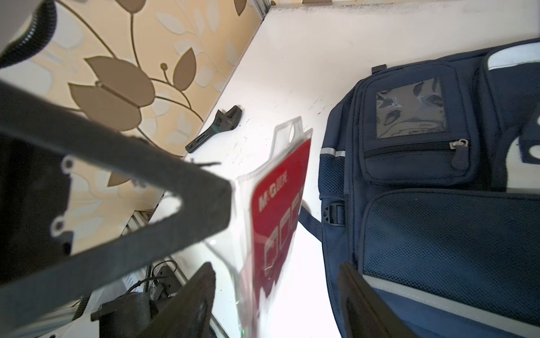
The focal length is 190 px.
(1) Suppose the lens faces south horizontally: is the bag at [434, 127] more to the east or west of the image centre?
Options: east | west
Solution: west
(2) Which direction, left or right, do you sweep the zip at [460, 146] to get it farther from the gripper, as the camera sees it?
Options: left | right
Solution: right
